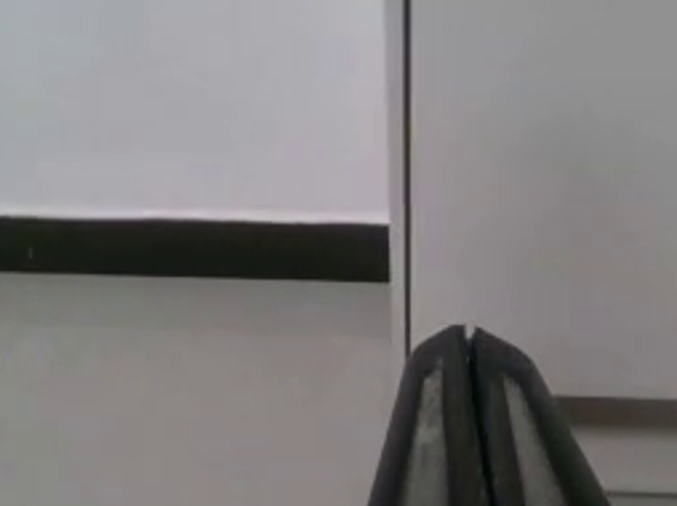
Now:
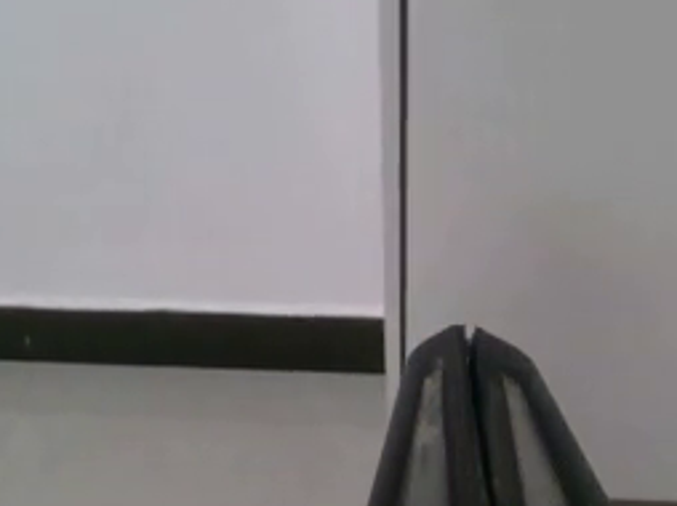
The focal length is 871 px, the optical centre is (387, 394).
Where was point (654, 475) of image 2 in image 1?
[655, 373]
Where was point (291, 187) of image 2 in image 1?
[292, 89]
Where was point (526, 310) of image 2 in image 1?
[529, 204]
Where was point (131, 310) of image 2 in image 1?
[133, 219]
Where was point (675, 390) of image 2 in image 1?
out of view
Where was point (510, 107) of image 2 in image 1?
out of view
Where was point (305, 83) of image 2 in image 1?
out of view
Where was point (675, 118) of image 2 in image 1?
out of view
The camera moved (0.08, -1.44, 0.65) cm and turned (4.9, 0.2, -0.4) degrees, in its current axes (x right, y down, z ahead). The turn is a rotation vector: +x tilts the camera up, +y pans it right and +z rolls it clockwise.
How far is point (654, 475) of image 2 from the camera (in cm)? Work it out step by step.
In image 1: (655, 373)
Lens distortion: small
With the camera's turn undone = (655, 373) rotated by (-4.9, -0.2, 0.4) degrees = (652, 449)
Disparity in y = 449 - 475 = -26 px
Pixels from centre = 449 - 394 = 55 px
Depth = (focal length · move down - pixels from centre · move ahead) / disparity = (871 · (-1.44) - 55 · 0.65) / (-26) = (-1254.24 - 35.75) / (-26) = -1289.99 / (-26) = 49.6 cm
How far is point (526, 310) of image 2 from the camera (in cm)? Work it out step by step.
In image 1: (529, 204)
Lens distortion: small
With the camera's turn undone = (529, 204) rotated by (-4.9, -0.2, 0.4) degrees = (525, 282)
Disparity in y = 282 - 310 = -28 px
Pixels from centre = 282 - 394 = -112 px
Depth = (focal length · move down - pixels from centre · move ahead) / disparity = (871 · (-1.44) - (-112) · 0.65) / (-28) = (-1254.24 - (-72.8)) / (-28) = -1181.44 / (-28) = 42.2 cm
